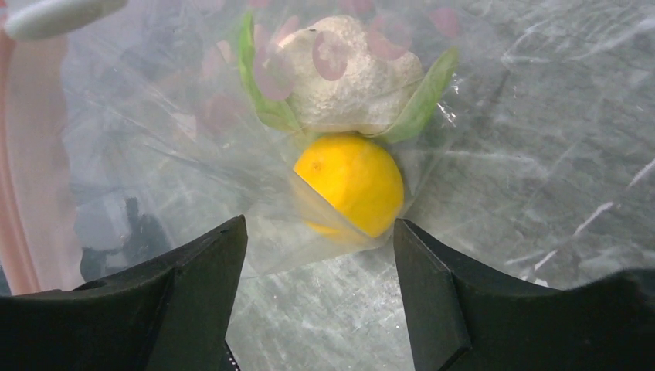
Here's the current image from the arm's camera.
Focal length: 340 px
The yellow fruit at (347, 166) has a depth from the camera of 21 centimeters.
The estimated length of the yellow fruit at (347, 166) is 7 centimeters.
